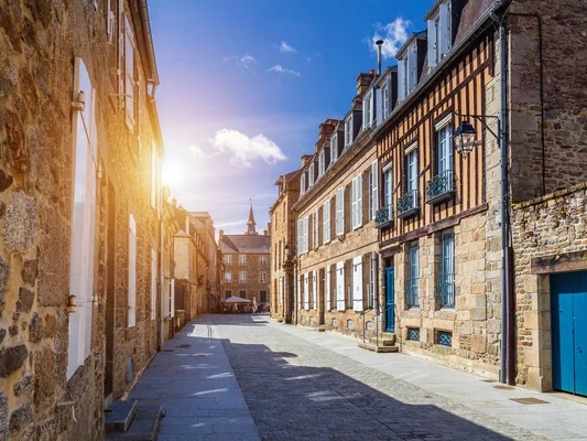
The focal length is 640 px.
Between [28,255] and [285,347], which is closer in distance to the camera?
[28,255]

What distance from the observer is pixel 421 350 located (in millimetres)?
14379

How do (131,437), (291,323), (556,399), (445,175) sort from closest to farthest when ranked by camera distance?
1. (131,437)
2. (556,399)
3. (445,175)
4. (291,323)

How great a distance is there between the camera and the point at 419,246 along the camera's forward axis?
1466cm

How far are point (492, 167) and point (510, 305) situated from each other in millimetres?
2414

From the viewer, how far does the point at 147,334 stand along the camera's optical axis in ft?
43.2

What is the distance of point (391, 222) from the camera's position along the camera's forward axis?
650 inches

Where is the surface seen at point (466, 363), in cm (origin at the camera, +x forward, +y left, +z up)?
(1202, -328, -270)

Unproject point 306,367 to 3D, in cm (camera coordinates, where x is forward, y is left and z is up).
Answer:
(1308, -27, -303)

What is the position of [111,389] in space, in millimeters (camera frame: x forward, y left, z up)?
(7396, 2108, -1962)

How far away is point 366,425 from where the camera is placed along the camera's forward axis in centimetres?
728

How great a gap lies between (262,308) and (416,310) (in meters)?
55.8

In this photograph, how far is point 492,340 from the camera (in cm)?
1094

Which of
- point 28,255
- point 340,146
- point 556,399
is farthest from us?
point 340,146

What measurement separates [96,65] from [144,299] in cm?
762

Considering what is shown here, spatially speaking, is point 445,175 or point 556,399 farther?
point 445,175

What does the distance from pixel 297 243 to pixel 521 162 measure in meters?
22.0

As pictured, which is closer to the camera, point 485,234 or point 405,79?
point 485,234

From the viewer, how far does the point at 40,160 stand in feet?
9.12

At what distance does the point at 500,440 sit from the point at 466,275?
582cm

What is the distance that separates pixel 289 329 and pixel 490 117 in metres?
18.8

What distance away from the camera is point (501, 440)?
255 inches

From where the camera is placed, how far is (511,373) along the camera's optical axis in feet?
33.6
